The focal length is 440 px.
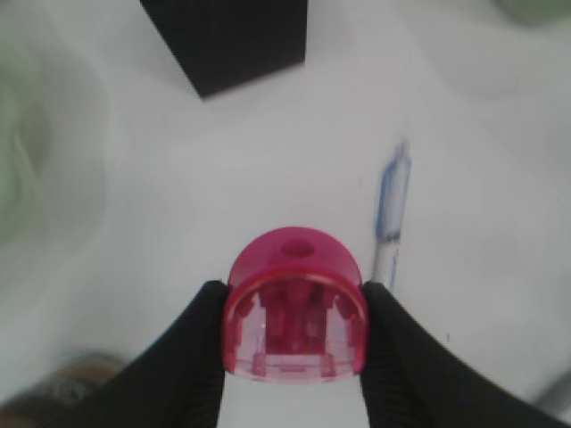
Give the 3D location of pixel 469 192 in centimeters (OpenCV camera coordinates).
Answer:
(11.5, -0.4, 27.6)

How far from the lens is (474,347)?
268 millimetres

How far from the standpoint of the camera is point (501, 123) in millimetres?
279

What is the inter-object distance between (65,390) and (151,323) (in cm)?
6.0

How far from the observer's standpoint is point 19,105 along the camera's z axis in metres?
0.276

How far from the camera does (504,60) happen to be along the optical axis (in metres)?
0.282

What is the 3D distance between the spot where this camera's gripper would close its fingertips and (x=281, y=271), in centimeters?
3.0

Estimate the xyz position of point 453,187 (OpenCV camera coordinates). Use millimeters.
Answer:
(105, -7, 277)

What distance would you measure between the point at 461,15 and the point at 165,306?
0.863 feet

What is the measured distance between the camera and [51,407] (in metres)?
0.208

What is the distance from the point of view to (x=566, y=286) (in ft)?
0.889

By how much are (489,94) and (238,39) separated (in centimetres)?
16.5

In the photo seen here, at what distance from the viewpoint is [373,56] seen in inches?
11.15

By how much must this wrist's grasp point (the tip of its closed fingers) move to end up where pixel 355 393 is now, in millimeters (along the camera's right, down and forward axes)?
(40, 86, 146)

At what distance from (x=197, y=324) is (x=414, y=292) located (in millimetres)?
205

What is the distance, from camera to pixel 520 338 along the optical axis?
10.57 inches

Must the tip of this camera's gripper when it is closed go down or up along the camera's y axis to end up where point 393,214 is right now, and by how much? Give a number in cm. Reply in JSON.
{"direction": "up", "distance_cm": 2.2}

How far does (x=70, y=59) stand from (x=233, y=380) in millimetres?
228

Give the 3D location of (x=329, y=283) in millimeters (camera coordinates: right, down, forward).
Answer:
(10, 18, 96)

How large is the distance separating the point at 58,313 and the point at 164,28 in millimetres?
188

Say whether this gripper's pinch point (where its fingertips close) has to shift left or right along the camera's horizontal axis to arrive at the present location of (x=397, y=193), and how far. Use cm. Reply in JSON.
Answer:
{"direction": "right", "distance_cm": 6.6}

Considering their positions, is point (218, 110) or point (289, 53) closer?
point (289, 53)

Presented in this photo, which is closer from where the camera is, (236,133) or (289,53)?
(289,53)

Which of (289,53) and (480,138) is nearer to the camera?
(289,53)

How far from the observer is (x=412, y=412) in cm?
7.2
